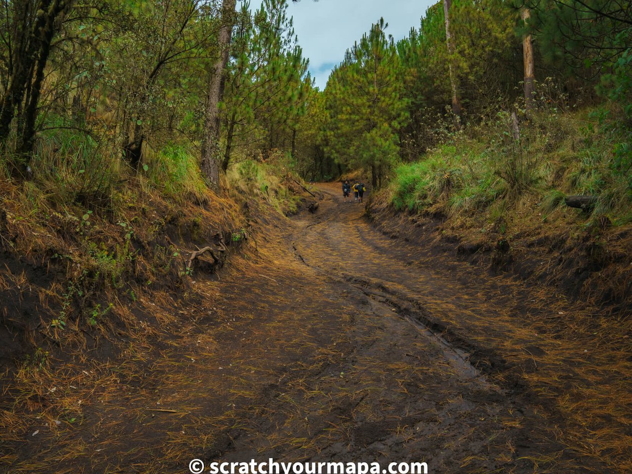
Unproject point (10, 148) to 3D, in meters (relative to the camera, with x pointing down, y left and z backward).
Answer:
(-0.89, 3.08, -3.74)

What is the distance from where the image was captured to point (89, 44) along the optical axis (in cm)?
404

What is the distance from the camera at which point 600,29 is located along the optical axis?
4.10m

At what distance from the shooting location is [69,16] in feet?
12.9

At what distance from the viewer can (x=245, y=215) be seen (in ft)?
28.6

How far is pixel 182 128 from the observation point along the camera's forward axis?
6.66 m

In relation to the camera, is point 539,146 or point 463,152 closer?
point 539,146

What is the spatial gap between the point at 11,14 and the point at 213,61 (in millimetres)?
5277

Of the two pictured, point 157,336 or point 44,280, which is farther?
point 157,336

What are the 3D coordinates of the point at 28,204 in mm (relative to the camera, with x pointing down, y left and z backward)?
(-321, 2799, -3611)

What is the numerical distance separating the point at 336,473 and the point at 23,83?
4.40 meters

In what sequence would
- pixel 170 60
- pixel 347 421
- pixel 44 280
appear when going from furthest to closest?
pixel 170 60 → pixel 44 280 → pixel 347 421

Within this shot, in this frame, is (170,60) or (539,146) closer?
(170,60)

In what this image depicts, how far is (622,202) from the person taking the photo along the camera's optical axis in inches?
206

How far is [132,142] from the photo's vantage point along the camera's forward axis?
5226 millimetres

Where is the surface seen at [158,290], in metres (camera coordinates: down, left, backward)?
(0.64, 1.90, -4.50)

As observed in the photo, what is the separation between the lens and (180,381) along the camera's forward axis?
334cm

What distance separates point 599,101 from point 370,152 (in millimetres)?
8370

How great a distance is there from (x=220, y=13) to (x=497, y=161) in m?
6.56

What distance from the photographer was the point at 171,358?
12.0ft

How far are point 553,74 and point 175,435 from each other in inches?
638

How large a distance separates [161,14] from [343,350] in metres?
5.09

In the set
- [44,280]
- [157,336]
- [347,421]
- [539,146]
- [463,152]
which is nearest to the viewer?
[347,421]
